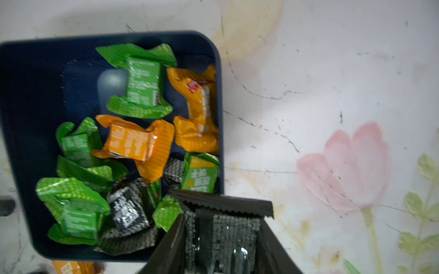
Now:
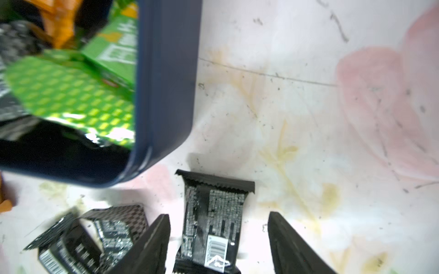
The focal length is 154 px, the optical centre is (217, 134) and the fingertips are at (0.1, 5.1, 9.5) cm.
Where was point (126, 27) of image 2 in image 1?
[194, 174]
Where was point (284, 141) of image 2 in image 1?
[276, 203]
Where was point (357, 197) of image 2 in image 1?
[318, 224]
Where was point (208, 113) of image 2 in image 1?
[233, 194]
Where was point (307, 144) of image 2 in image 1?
[288, 202]
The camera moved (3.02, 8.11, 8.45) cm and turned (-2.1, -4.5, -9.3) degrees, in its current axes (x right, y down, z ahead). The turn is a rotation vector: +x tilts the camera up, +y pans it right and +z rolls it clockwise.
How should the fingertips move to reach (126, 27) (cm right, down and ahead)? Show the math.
Same point in image 1: (194, 174)
Lens distortion: small, but non-square pixels can throw off triangulation
Depth by eye: about 7.9 cm
Right of the camera: about -4.7 cm
Down from the camera: about -5.2 cm
Offset = (right, down, depth) - fingertips = (-4.7, -5.2, 7.9) - (0.1, 5.1, 9.5) = (-4.8, -10.3, -1.6) cm
Would closing now pinch that exact spot? no
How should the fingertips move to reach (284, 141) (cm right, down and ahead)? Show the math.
Same point in image 1: (276, 203)
Lens distortion: small, but non-square pixels can throw off triangulation
Depth by eye: about 10.6 cm
Right of the camera = (x - centre x) * depth / focal length = (284 - 217) * 10.6 / 154 = 4.6 cm
Down from the camera = (y - centre y) * depth / focal length = (141 - 134) * 10.6 / 154 = 0.5 cm
Offset = (right, down, depth) - fingertips = (4.6, 0.5, 10.6) - (0.1, 5.1, 9.5) = (4.5, -4.6, 1.1) cm
Would closing now pinch that exact spot? no
